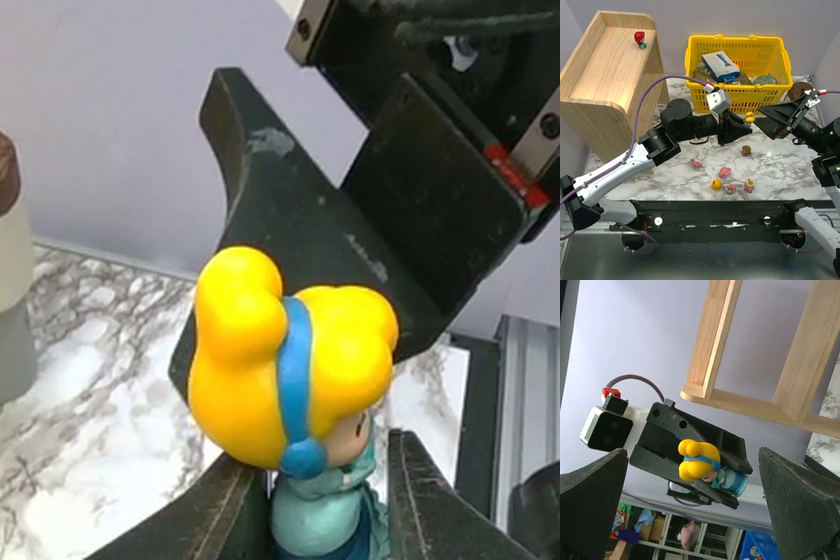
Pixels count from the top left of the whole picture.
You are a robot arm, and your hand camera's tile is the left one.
Q: Estimate the camera's range to the yellow-haired figurine seen at <297, 361>. [centimeters] Return JSON.
A: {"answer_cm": 10.8}
Q: Estimate the camera's range to the surface at <264, 344>. [centimeters] Return JSON.
A: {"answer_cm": 10.7}
Q: Estimate the camera's range to the surface at <340, 534>. [centimeters] Return JSON.
A: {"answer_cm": 12.7}
